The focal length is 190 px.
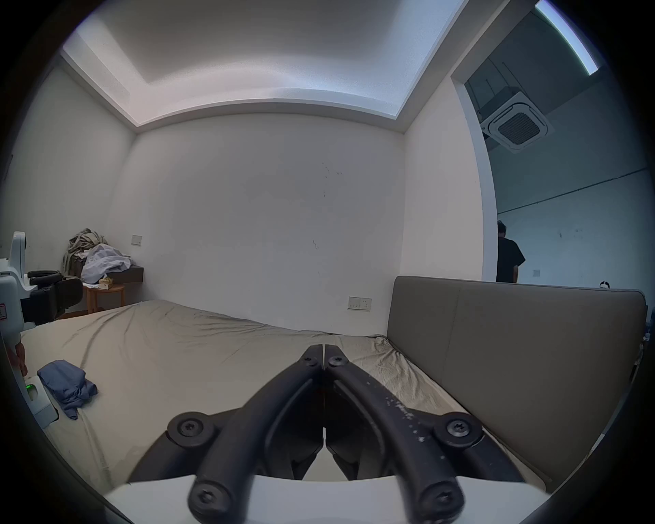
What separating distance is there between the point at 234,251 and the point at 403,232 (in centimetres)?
133.7

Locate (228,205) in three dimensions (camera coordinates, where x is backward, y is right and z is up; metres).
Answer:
(-1.387, -0.802, 0.457)

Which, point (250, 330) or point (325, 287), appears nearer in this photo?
point (250, 330)

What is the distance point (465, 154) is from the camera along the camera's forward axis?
0.734 meters

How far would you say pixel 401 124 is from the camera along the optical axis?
140.5cm

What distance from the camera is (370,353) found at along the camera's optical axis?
3.592ft

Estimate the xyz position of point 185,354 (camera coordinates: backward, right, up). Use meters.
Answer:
(-0.670, -0.654, -0.424)

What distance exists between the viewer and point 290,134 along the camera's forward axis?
1445 mm

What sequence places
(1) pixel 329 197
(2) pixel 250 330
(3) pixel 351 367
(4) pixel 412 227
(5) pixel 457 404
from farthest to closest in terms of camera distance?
1. (1) pixel 329 197
2. (4) pixel 412 227
3. (2) pixel 250 330
4. (5) pixel 457 404
5. (3) pixel 351 367

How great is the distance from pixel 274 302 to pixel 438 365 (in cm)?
114.2

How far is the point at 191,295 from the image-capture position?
4.378 ft

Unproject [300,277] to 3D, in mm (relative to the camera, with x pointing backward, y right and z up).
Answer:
(-1409, -203, -110)

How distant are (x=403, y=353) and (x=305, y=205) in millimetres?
1247

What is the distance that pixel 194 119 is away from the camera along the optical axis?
1.365 m

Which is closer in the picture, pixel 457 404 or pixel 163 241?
pixel 457 404

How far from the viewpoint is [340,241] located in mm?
1439

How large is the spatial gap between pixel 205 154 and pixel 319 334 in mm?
1863

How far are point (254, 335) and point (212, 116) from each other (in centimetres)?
211.5

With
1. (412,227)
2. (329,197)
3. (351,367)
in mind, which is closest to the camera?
(351,367)

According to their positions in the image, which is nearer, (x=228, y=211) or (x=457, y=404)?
(x=457, y=404)

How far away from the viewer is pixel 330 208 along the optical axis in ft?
4.738

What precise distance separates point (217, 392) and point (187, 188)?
1659mm

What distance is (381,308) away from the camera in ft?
4.718
